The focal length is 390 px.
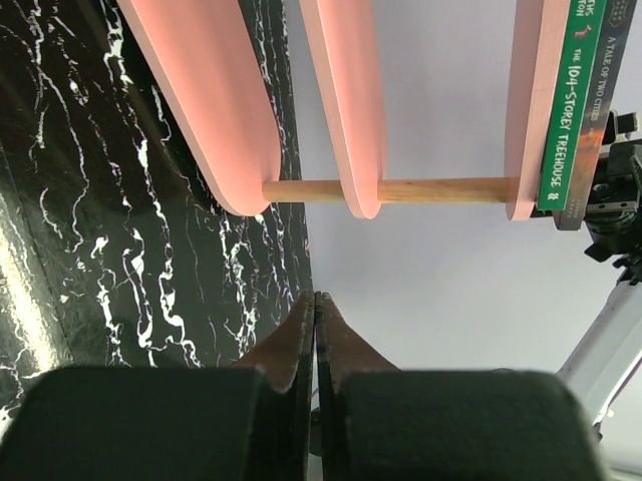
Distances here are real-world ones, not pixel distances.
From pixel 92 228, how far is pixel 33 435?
1.162ft

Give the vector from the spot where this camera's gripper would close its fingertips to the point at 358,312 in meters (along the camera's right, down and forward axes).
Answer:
(0.080, 0.128, 0.698)

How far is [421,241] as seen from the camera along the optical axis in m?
0.744

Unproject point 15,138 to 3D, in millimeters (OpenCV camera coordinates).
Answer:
(-220, -75, 276)

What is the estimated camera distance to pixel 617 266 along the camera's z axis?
52.0 centimetres

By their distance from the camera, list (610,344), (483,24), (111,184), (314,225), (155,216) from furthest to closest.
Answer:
(314,225)
(483,24)
(610,344)
(155,216)
(111,184)

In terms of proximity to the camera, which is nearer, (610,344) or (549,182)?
(549,182)

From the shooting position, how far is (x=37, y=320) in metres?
0.295

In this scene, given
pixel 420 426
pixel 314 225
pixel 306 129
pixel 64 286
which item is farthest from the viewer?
pixel 314 225

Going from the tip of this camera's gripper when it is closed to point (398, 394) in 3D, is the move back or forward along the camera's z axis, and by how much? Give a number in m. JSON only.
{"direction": "back", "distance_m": 0.114}

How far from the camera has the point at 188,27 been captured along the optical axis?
1.302ft

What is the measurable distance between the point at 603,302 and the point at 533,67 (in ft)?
1.865

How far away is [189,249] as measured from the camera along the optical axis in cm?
45.7

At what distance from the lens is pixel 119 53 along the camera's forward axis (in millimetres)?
355

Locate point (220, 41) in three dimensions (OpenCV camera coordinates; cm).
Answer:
(-11.8, -23.4, 44.7)

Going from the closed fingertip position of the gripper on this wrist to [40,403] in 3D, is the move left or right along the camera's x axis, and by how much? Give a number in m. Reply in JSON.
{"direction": "left", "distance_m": 0.021}

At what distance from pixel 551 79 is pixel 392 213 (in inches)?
18.30

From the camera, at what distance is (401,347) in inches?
33.14

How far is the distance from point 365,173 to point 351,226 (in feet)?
1.138

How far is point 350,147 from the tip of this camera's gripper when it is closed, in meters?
0.261

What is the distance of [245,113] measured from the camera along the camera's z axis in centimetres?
50.3

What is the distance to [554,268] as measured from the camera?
0.683 metres

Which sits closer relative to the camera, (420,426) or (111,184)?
(420,426)

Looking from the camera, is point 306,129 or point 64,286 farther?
point 306,129

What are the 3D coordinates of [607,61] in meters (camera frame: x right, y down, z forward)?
(0.201, -0.129, 0.273)

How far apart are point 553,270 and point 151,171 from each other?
660 mm

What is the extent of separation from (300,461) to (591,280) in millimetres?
761
